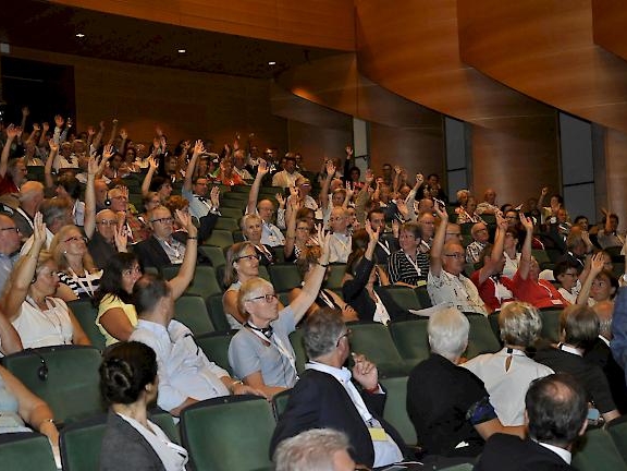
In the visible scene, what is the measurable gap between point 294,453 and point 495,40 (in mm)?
11983

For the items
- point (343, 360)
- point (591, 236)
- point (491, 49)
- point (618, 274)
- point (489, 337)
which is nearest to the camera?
point (343, 360)

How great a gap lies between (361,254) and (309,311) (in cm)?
66

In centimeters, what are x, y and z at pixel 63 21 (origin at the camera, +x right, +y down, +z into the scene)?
(-346, -296, 1347)

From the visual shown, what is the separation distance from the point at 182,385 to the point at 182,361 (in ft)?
0.36

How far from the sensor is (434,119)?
1667cm

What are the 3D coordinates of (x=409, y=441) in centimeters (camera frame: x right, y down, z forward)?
(43, 91, 435)

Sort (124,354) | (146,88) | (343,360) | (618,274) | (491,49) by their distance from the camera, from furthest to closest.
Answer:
(146,88)
(491,49)
(618,274)
(343,360)
(124,354)

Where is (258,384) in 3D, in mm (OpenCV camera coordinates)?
(-247, 668, 4383)

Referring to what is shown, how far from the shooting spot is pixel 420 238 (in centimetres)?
729

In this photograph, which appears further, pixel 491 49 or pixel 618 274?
pixel 491 49

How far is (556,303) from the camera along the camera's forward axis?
720 cm

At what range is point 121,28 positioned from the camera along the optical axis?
14021 millimetres

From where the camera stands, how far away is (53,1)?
12.2 m

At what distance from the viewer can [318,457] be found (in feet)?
7.00

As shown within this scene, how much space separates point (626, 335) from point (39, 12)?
1121 cm

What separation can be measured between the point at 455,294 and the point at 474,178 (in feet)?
27.5

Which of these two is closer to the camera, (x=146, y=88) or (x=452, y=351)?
(x=452, y=351)

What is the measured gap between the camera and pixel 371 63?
1610 centimetres

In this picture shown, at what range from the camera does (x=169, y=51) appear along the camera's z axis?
15949 millimetres

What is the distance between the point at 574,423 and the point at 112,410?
1.39 meters

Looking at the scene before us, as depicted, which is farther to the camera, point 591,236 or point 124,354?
point 591,236

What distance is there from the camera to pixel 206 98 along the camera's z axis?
1927 centimetres
